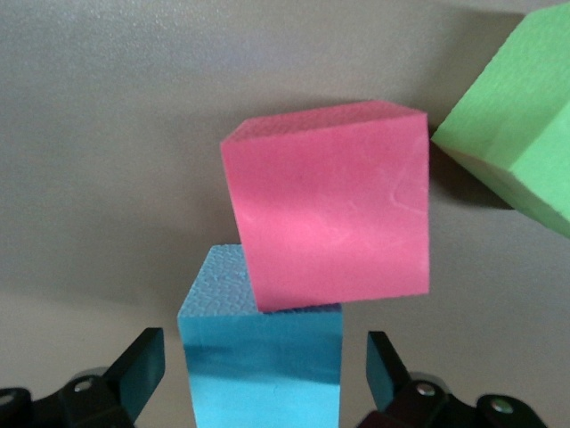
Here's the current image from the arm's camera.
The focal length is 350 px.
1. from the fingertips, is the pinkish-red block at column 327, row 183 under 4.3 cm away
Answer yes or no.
no
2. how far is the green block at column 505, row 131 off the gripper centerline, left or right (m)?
Estimate: 0.081 m right.
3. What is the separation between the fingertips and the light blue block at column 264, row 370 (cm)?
That's about 3.4 cm.
